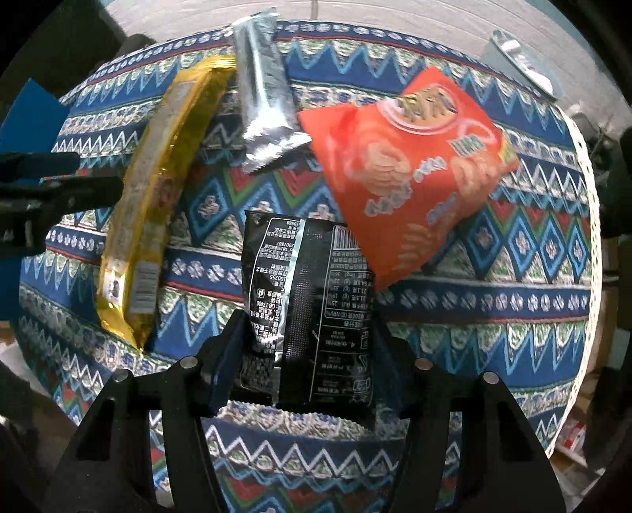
Operator: Estimate the offset from the camera to the black snack pack in centimetres, expressed along x forward, y right, z down.
Robot: [10.3, 0.1, 1.0]
